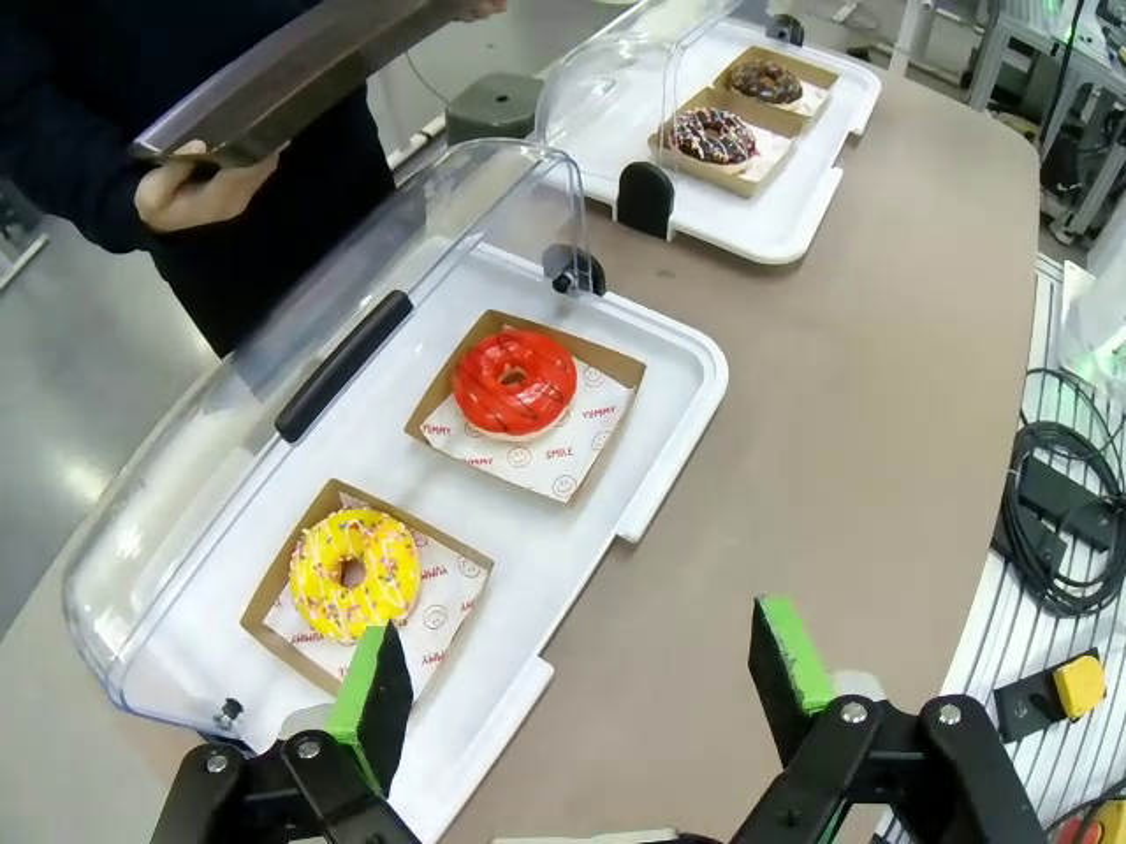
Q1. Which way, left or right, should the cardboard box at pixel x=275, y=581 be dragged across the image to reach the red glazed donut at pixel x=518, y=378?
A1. right

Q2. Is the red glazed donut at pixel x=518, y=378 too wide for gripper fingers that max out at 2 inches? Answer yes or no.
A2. yes

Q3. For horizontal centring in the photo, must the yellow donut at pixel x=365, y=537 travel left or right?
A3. right

